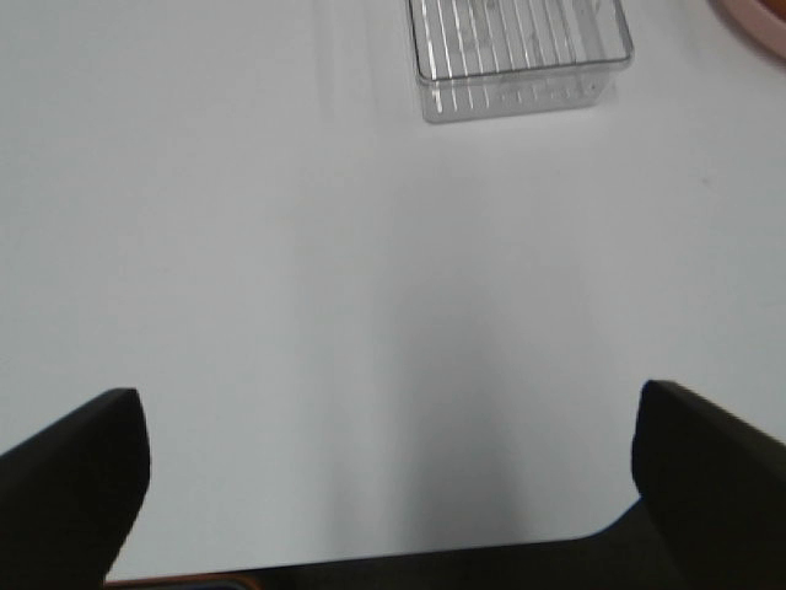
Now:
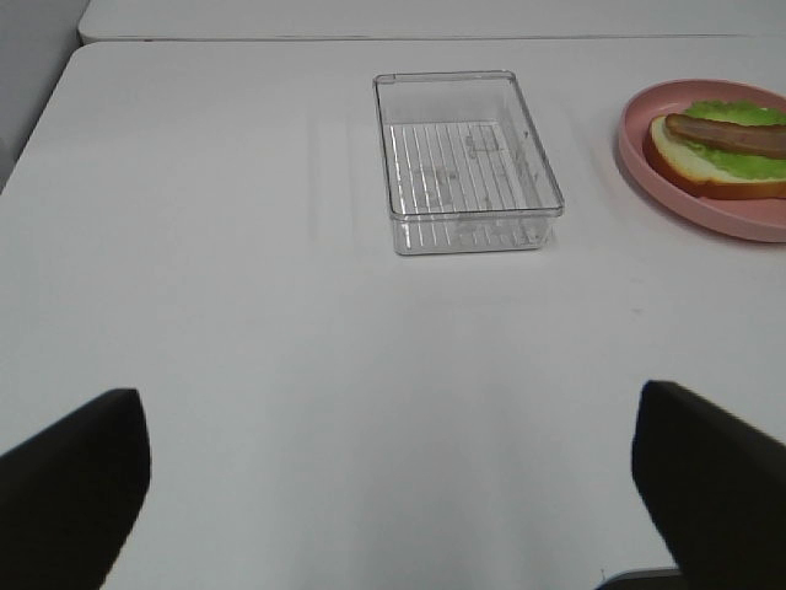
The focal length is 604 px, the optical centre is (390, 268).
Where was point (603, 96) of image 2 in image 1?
out of view
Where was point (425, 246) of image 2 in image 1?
[459, 110]
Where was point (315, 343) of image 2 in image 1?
[339, 240]
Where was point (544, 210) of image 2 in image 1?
[607, 63]
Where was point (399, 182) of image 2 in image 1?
[425, 17]
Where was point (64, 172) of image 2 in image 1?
[26, 32]
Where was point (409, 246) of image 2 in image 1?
[440, 111]
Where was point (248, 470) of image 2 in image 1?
[282, 386]
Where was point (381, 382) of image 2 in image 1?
[415, 284]
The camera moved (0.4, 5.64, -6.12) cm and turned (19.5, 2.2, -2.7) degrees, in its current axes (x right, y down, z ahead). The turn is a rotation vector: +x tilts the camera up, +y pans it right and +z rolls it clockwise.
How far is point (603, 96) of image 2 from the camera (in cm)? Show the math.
Match in image 1: out of view, so can't triangulate
Depth by eye: about 63.7 cm
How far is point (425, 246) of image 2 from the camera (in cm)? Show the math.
Match in image 1: (459, 110)
Lens distortion: small
With the camera's turn undone = (459, 110) rotated by (-19.5, -2.2, 2.7) degrees = (436, 322)
Disparity in y = 322 - 246 = 76 px
Pixels from centre = 322 - 268 = 54 px
Depth = (focal length * move down - pixels from centre * move ahead) / disparity = (604 * 5.64 - 54 * (-6.12)) / 76 = (3406.56 - (-330.48)) / 76 = 3737.04 / 76 = 49.2 cm
